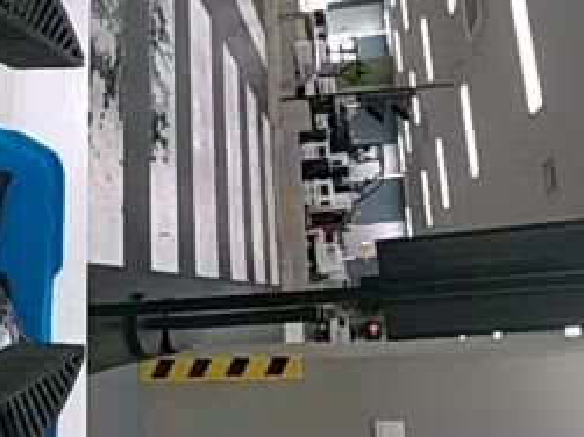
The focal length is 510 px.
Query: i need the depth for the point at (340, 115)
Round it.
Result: 9.5 meters.
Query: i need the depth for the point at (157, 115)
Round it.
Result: 3.0 meters.
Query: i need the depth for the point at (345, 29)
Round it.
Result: 8.8 meters.
